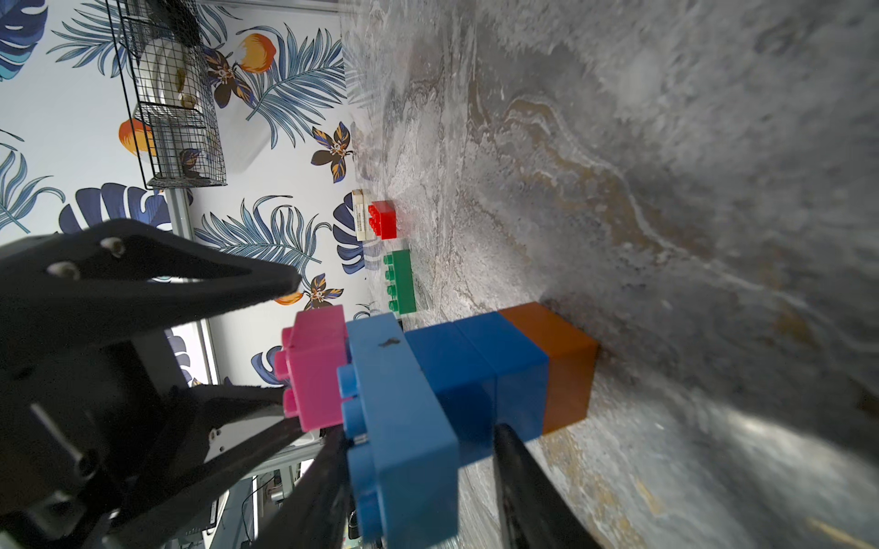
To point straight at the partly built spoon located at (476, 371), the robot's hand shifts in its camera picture up.
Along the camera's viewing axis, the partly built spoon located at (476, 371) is 9 centimetres out.
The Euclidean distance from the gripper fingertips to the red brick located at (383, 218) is 29 centimetres.
